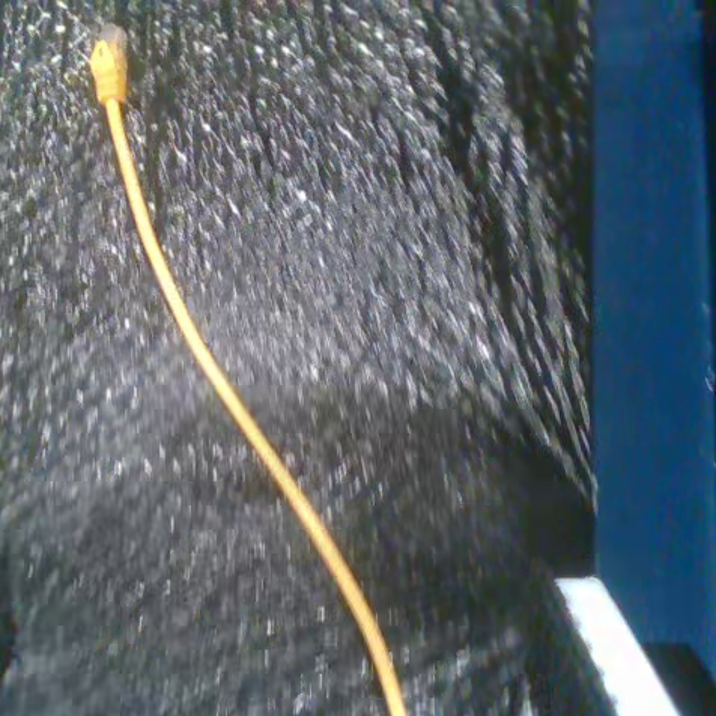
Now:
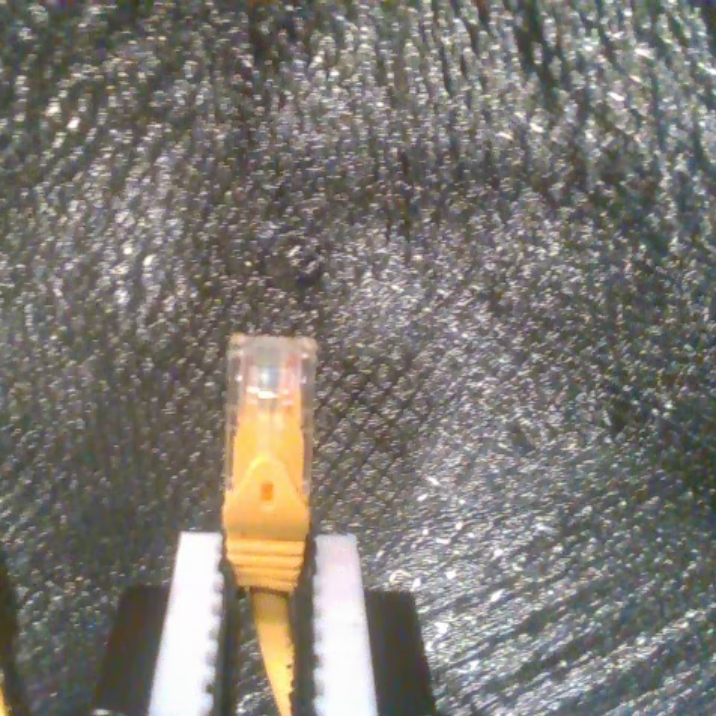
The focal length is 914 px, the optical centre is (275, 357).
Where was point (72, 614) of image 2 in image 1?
out of view
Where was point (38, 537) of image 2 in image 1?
out of view
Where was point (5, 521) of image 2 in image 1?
out of view
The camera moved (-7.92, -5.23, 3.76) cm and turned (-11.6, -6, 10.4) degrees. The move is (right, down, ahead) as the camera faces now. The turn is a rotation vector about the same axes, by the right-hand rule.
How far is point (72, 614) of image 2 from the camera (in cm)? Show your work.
Same point in image 1: out of view, so can't triangulate
Estimated depth ≈ 36.7 cm
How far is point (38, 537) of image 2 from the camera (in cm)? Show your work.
Same point in image 1: out of view, so can't triangulate
Estimated depth ≈ 36.9 cm
